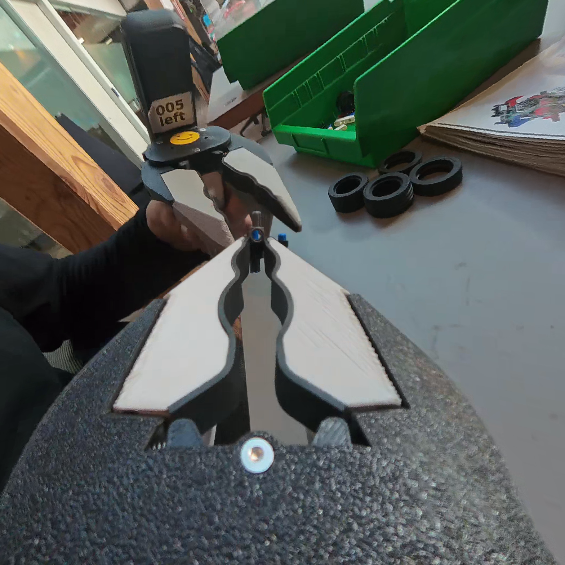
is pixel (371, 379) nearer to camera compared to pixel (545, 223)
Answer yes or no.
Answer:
Yes
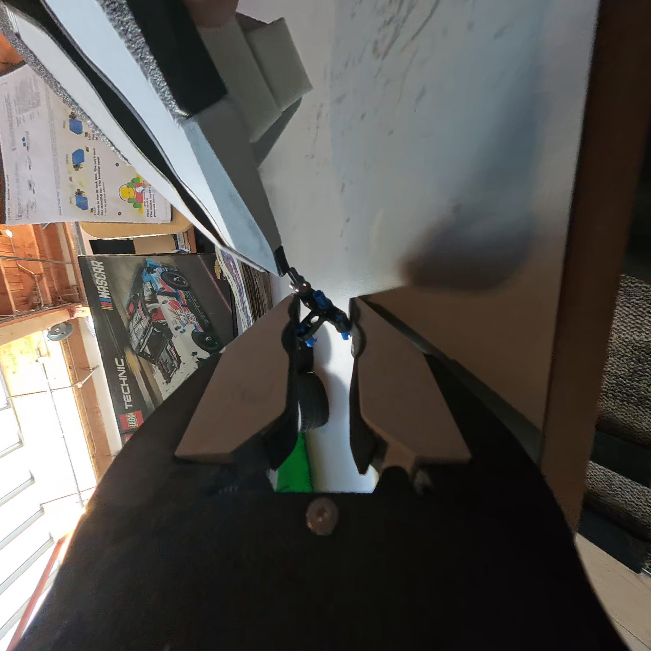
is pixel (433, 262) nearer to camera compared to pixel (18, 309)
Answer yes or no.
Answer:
Yes
